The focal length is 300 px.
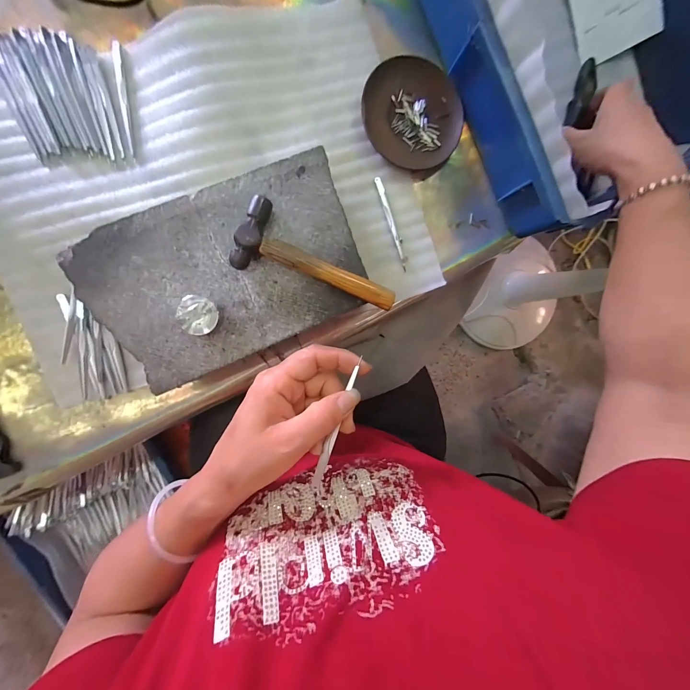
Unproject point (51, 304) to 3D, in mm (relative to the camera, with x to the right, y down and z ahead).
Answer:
(-292, -40, 295)

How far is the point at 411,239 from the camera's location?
354mm

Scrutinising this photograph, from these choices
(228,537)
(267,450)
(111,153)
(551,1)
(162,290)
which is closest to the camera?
(267,450)

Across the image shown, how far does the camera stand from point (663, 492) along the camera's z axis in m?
0.19

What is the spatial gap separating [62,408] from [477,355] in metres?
1.01

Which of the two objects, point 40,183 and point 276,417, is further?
point 40,183

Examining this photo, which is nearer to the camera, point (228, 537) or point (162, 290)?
point (228, 537)

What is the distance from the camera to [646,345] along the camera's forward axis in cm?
26.9

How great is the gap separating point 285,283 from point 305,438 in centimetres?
15.2

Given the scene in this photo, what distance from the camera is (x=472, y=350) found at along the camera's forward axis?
0.99 meters

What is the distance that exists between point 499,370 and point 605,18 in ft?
2.75

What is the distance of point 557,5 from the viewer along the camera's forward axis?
37.0 centimetres

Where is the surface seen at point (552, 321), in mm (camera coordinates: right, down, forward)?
(728, -83, 1039)

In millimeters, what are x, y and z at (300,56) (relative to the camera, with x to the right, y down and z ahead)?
(-48, -309, 318)

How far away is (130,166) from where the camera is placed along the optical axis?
300 millimetres

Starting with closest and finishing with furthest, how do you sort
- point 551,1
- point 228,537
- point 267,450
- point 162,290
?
point 267,450, point 228,537, point 162,290, point 551,1

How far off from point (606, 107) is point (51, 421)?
670 millimetres

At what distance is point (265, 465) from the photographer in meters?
0.19

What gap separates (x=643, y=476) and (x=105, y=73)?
0.57 metres

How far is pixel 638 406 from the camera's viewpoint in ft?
0.88

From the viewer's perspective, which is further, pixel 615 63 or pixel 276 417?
pixel 615 63

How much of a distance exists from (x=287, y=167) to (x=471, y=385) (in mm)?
927

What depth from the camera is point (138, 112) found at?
296 millimetres
